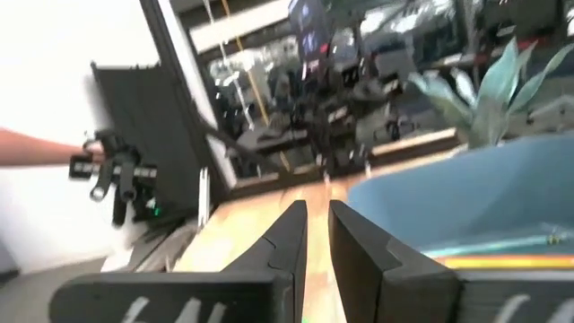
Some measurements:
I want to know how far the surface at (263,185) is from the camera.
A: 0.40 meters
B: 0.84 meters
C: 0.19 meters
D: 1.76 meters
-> B: 0.84 meters
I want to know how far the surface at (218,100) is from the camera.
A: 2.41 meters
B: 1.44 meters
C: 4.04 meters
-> C: 4.04 meters
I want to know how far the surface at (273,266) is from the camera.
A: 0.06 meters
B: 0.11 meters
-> A: 0.06 meters
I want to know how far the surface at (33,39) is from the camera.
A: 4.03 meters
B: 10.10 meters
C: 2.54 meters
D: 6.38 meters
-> C: 2.54 meters
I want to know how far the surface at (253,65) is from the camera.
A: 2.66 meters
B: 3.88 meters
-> B: 3.88 meters
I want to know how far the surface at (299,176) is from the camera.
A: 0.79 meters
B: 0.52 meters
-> A: 0.79 meters
